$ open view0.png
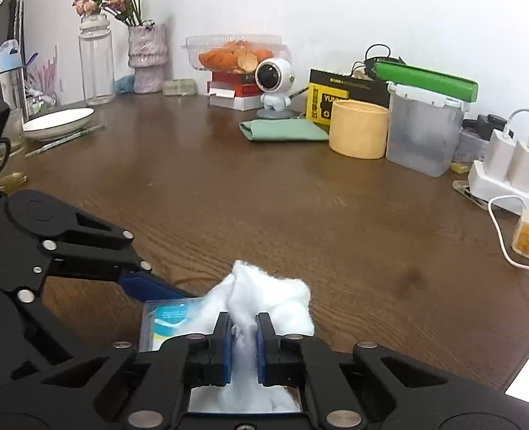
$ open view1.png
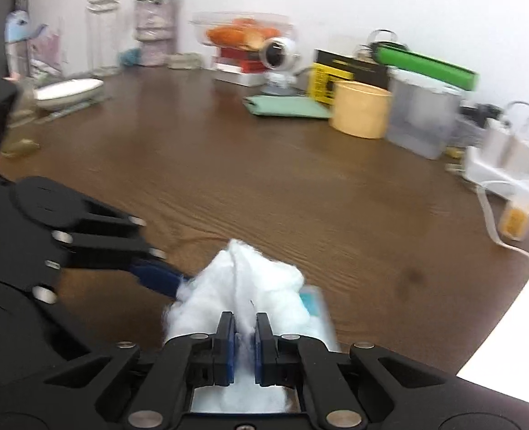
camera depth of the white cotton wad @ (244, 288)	6 inches
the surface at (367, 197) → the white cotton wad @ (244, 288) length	9 inches
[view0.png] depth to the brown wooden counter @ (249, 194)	15 inches
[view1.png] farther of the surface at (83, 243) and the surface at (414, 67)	the surface at (414, 67)
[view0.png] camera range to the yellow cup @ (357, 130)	19 inches
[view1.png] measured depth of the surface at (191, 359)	3 inches
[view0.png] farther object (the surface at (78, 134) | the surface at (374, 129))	the surface at (78, 134)
